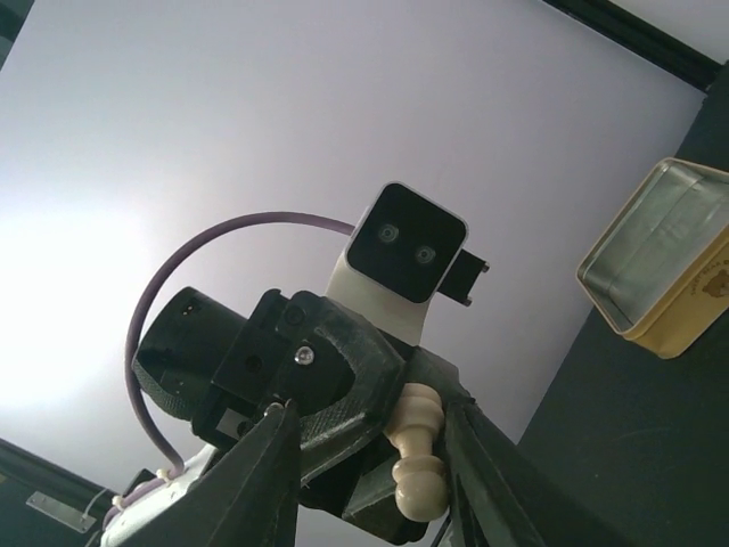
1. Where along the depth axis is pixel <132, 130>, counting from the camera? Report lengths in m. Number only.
0.693
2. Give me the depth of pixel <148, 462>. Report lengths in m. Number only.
0.722
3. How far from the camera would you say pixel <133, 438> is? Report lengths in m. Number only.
0.721
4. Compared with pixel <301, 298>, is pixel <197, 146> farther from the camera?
yes
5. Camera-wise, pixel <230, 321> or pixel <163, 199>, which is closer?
pixel <230, 321>
